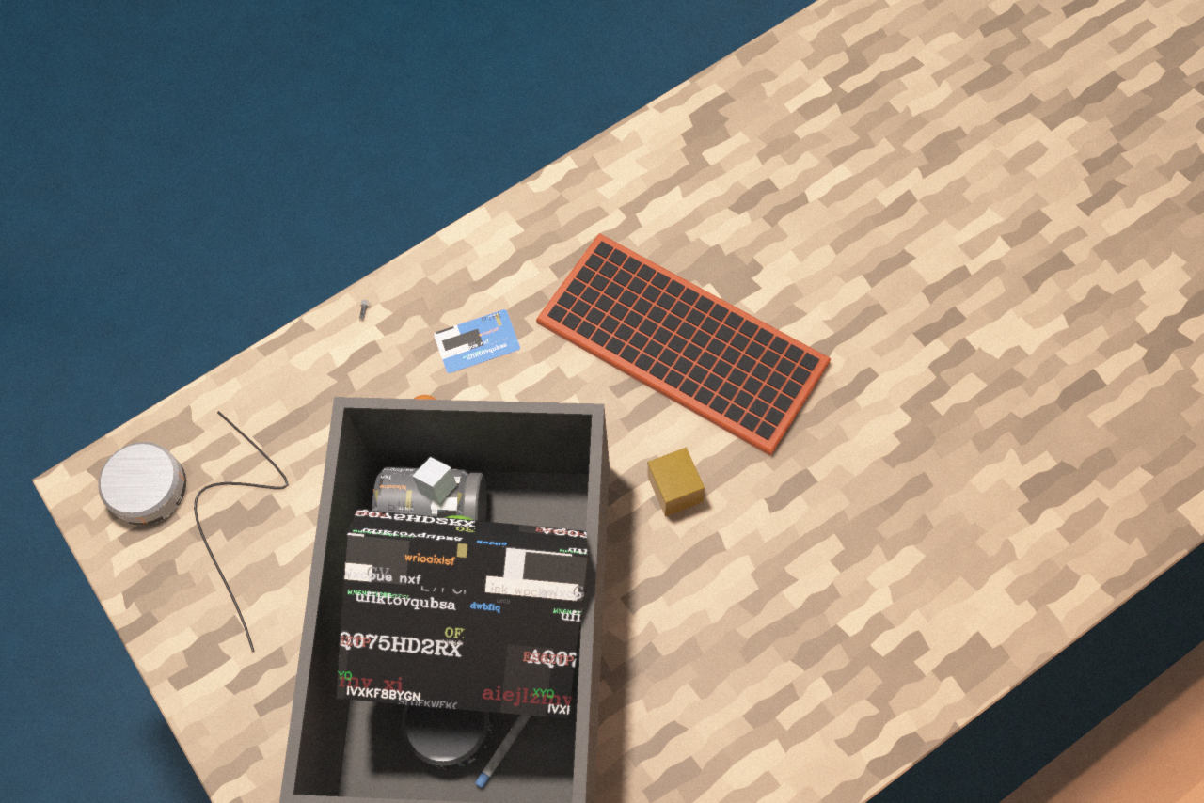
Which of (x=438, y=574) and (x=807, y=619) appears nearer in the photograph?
(x=438, y=574)

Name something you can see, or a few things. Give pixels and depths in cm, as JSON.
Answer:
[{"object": "box", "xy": [461, 613], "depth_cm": 115.8}, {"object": "can", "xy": [142, 483], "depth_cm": 138.6}]

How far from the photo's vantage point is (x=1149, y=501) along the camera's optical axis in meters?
1.374

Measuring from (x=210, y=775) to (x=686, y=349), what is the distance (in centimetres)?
65.6

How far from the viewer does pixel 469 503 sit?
1.319 metres

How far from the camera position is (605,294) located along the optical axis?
1.478 m

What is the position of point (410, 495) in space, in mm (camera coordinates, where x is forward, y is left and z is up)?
(1321, 192, -94)

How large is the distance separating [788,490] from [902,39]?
1.993ft

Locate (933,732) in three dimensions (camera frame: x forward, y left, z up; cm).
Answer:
(129.0, -32.4, -32.4)

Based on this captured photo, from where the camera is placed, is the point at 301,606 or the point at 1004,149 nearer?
the point at 301,606

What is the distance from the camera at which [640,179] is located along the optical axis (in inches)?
61.10

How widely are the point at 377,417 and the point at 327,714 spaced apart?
283mm

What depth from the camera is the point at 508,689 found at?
1.178m

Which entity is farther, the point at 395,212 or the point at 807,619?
the point at 395,212

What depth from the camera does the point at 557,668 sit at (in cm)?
117.4

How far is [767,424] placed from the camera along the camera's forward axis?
1.406m

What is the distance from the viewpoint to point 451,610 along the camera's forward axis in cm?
115.7

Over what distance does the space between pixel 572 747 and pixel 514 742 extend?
0.189ft
